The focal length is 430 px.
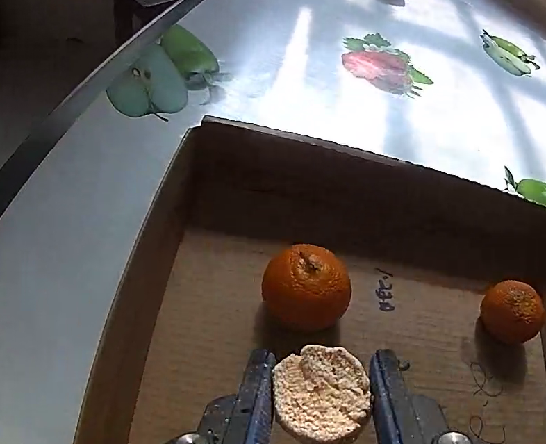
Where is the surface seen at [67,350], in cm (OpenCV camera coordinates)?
(-8.4, 5.0, 15.3)

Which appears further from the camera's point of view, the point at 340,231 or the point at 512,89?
the point at 512,89

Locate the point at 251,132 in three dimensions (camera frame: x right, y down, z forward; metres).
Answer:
(-0.010, -0.040, 0.190)

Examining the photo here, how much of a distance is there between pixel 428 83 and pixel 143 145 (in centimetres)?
22.5

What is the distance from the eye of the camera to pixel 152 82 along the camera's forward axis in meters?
0.23

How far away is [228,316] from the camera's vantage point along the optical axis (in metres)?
0.17

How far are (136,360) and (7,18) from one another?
1.93m

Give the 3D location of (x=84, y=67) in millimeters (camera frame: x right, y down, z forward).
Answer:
(-720, -584, 1427)

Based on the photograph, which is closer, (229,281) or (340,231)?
(229,281)

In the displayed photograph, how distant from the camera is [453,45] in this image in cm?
36.6

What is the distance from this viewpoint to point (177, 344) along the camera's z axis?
6.52 inches

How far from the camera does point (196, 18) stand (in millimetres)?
274

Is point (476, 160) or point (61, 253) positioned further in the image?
point (476, 160)

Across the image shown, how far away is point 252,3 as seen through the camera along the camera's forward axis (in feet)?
1.07

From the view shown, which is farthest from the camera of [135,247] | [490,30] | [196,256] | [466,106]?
[490,30]

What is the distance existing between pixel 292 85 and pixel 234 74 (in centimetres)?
4.0

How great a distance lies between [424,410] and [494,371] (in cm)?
11.6

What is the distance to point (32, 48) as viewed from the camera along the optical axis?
1473mm

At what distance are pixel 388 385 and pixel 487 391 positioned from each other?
10.5cm

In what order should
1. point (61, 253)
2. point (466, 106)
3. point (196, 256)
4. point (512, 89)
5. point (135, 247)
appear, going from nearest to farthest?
1. point (135, 247)
2. point (61, 253)
3. point (196, 256)
4. point (466, 106)
5. point (512, 89)

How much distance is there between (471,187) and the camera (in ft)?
0.64

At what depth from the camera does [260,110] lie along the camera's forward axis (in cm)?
26.0

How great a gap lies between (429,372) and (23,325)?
174 millimetres
